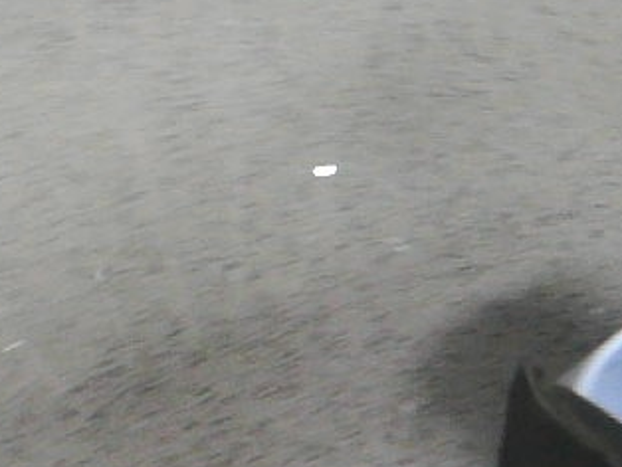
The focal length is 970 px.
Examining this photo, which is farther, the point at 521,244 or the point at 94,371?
the point at 521,244

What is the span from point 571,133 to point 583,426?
11.64 inches

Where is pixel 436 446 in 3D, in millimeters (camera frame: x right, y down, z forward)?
(43, 73, 342)

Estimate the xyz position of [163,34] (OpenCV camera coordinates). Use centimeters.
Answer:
(-5.9, -7.9, 38.2)

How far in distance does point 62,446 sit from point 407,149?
0.550 feet

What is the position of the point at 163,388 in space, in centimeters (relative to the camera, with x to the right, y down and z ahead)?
(-5.2, 5.5, 34.0)

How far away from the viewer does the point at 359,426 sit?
34.2cm

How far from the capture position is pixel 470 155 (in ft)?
1.233

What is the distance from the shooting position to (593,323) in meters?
0.360

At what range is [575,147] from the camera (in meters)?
0.380

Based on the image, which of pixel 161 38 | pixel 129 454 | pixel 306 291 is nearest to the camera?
pixel 129 454

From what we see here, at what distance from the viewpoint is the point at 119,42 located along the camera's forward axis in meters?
0.380

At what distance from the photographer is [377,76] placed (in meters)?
0.384

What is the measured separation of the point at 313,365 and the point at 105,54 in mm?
147

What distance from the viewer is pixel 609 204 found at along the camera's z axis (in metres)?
0.374

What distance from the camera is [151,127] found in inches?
14.58

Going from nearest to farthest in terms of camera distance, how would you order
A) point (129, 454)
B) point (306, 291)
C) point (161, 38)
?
point (129, 454) → point (306, 291) → point (161, 38)

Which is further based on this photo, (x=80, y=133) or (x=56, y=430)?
(x=80, y=133)

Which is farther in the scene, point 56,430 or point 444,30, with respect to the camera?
point 444,30

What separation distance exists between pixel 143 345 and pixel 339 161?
0.102 m

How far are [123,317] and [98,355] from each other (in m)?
0.016

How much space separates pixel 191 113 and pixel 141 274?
6.7 cm

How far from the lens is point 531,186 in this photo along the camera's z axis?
1.226ft
